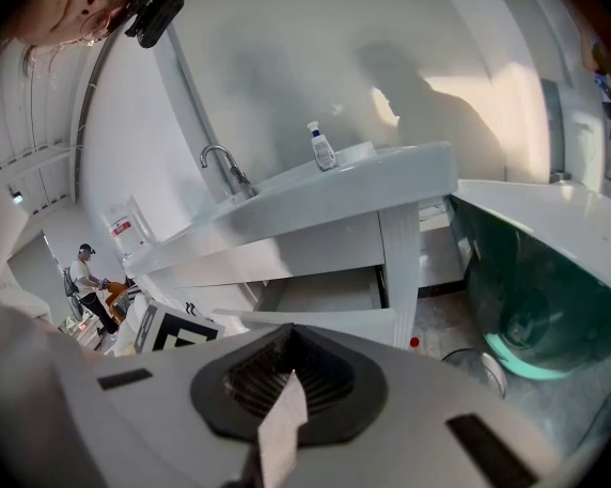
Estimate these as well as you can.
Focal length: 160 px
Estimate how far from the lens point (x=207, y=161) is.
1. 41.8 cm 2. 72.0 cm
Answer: 2. 72.0 cm
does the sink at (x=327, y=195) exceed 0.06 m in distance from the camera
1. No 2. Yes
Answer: 2. Yes
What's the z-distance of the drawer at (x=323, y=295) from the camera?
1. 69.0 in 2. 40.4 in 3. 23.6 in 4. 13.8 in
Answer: 4. 13.8 in
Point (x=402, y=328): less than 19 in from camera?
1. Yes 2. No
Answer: 1. Yes
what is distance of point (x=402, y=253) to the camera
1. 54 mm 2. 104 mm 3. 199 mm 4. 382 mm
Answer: 3. 199 mm
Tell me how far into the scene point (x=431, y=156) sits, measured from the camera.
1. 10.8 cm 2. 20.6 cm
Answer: 1. 10.8 cm
